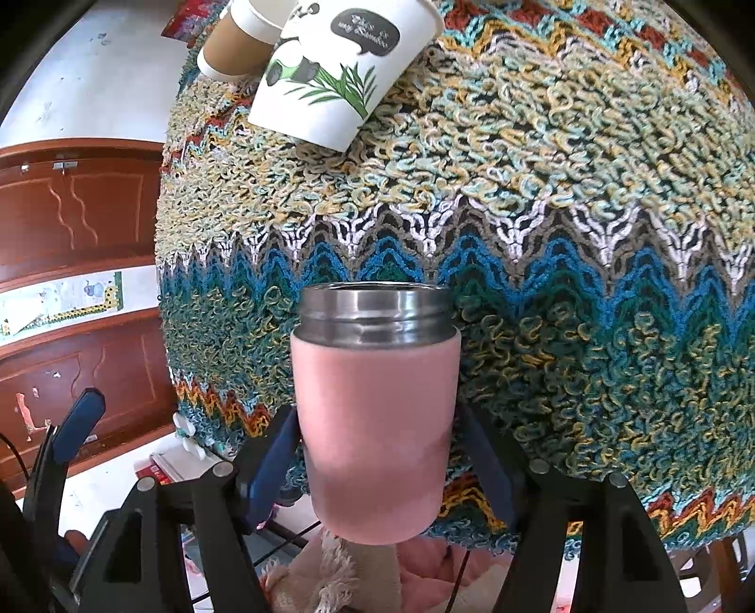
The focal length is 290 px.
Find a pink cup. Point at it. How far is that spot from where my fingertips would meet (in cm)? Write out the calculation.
Where the fingertips would meet: at (384, 411), depth ≈ 12.9 cm
Pink cup: at (373, 350), depth ≈ 8.3 cm
Ahead = object depth − fingertip depth = 8.3 − 12.9 = -4.6 cm
Right of the fingertips ≈ -0.3 cm
Down from the fingertips ≈ -3.1 cm
Total distance = √(ahead² + right² + down²) = √((-4.6)² + (-0.3)² + (-3.1)²) = 5.6 cm
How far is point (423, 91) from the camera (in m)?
0.14
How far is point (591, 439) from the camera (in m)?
0.14
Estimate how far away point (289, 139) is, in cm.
18.9
